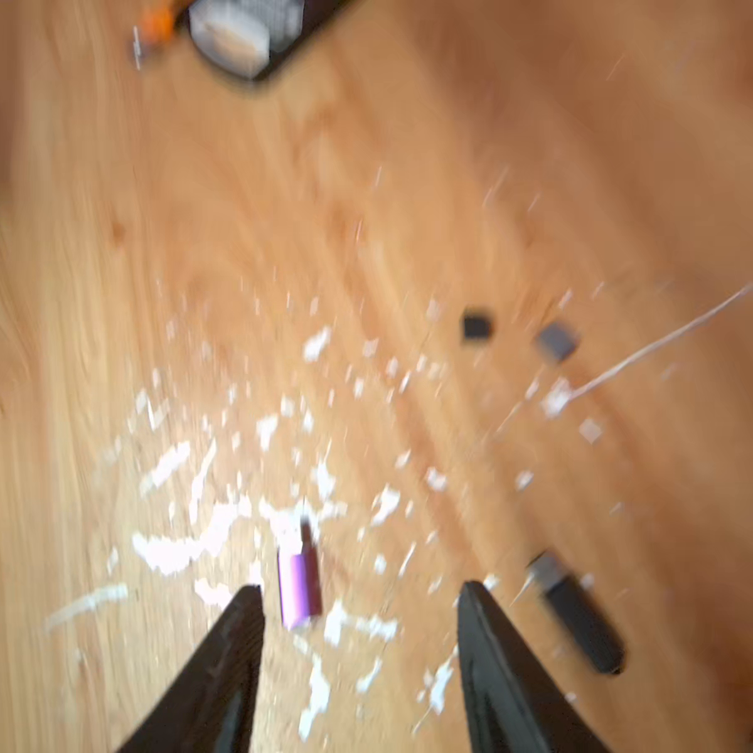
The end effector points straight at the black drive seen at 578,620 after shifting 101 millimetres right and 100 millimetres down.
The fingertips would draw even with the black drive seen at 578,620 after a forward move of 66 millimetres.
